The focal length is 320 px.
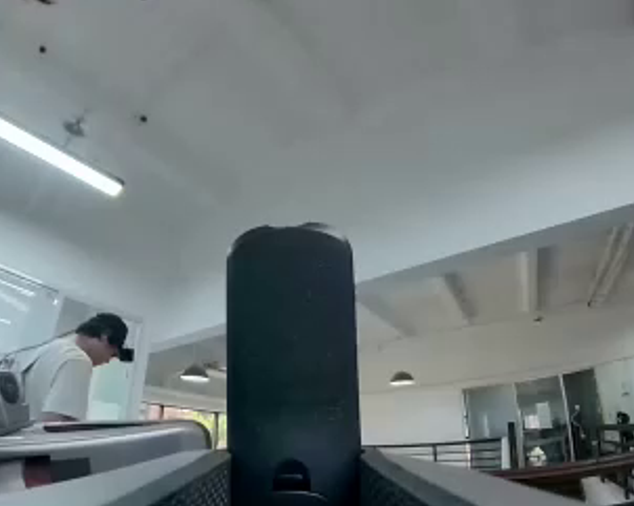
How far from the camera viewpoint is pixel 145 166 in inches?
125.11

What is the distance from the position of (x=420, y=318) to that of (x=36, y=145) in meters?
6.617

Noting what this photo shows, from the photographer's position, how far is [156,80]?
2.463 meters

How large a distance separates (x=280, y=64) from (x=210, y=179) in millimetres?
1500

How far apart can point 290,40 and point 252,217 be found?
64.86 inches

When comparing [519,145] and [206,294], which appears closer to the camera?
[519,145]

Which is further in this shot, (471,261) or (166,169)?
(166,169)

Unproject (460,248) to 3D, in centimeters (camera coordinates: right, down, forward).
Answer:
(85.1, -3.8, 181.7)

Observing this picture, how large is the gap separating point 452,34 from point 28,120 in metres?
3.973

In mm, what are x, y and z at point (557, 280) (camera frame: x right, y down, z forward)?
(4295, 372, 4972)

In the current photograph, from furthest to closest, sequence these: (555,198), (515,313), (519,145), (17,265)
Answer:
(515,313)
(17,265)
(519,145)
(555,198)

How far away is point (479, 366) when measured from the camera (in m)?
6.381

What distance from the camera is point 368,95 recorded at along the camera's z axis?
2.757 metres

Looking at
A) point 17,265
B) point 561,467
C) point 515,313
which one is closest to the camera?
point 561,467

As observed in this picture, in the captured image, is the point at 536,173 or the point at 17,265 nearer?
the point at 536,173

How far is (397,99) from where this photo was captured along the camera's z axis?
8.913ft

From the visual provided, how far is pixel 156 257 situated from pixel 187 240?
0.454 metres

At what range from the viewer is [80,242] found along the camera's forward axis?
3033 mm

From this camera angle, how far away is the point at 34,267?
2552 mm

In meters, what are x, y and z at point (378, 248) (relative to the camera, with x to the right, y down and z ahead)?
(0.420, -0.032, 2.152)

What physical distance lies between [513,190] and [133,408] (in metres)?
3.878

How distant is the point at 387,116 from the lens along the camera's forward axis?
2.694 metres

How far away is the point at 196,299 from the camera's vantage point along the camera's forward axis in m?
3.194
